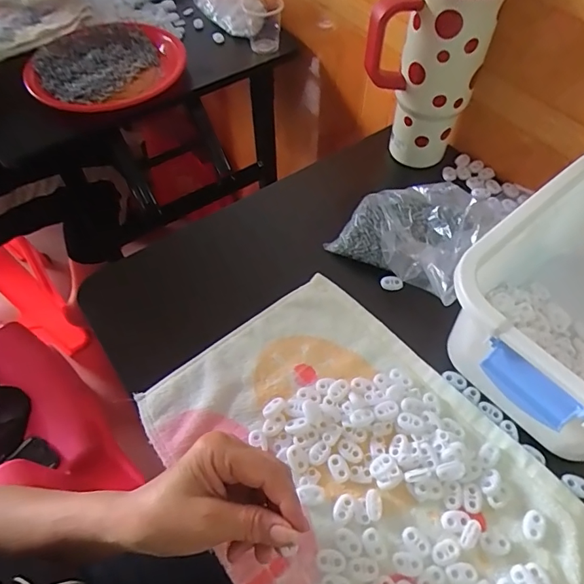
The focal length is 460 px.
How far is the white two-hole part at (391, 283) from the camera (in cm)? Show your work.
Edge pixels: (379, 283), (403, 283)
True size ~ 2.5 cm
Size in pixels = 403 - 379 = 24 px
Depth = focal length * true size / size in pixels = 460 * 2.5 / 24 = 47.9 cm
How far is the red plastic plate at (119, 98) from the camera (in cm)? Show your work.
Edge pixels: (22, 80), (187, 57)
True size ~ 25.3 cm
Size in pixels = sqrt((187 - 22)**2 + (80 - 57)**2) = 167 px
Depth = focal length * true size / size in pixels = 460 * 25.3 / 167 = 69.7 cm
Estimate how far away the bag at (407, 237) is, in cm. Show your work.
Edge pixels: (326, 244), (452, 303)
True size ~ 14.3 cm
Size in pixels = sqrt((452 - 326)**2 + (303 - 244)**2) = 139 px
Depth = focal length * true size / size in pixels = 460 * 14.3 / 139 = 47.3 cm
